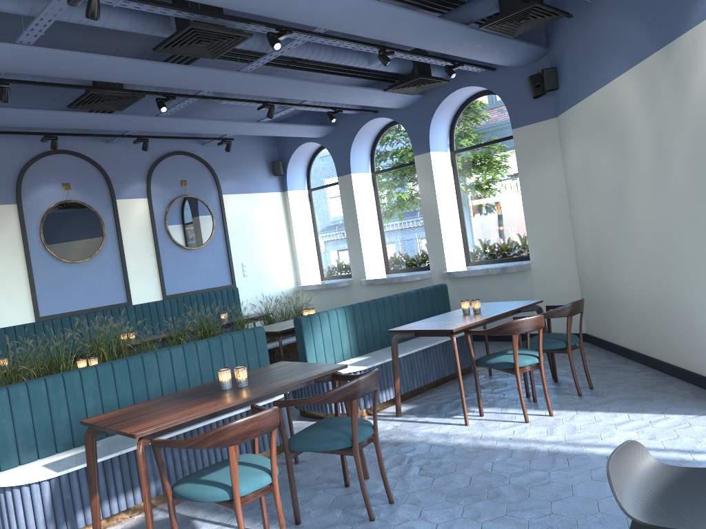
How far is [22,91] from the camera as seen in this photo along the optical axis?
725 centimetres

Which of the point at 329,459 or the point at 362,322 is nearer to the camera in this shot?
the point at 329,459

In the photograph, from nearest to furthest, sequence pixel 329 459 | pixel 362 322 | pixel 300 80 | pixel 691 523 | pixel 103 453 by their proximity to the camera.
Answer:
1. pixel 691 523
2. pixel 103 453
3. pixel 329 459
4. pixel 362 322
5. pixel 300 80

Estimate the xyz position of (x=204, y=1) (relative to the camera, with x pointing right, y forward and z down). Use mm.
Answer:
(-1062, 4369, -1884)

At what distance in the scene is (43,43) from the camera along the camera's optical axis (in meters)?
5.93

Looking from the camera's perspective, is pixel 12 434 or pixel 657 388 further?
pixel 657 388

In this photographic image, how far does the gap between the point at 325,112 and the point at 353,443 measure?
7.43m

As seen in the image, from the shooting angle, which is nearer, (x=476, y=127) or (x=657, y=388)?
(x=657, y=388)

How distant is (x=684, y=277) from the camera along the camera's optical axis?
4.88m

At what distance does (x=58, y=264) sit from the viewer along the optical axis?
8.13 meters

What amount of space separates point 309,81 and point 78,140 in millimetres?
3608

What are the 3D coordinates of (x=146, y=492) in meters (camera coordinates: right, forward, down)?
(-0.99, 2.94, 1.10)

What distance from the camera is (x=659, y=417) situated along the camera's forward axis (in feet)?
14.2

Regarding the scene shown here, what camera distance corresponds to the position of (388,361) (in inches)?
221

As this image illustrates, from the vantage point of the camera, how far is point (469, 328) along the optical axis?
17.0ft

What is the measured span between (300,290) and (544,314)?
5.88 meters

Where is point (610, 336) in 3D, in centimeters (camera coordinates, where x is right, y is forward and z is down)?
(276, 655, 77)

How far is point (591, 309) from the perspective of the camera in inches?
275

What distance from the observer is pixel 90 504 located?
3.42 m

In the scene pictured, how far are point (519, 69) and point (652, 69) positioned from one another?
270cm

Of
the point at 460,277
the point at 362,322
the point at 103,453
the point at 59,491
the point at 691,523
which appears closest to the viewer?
the point at 691,523

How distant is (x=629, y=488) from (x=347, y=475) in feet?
8.24

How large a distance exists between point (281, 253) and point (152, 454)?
6928mm
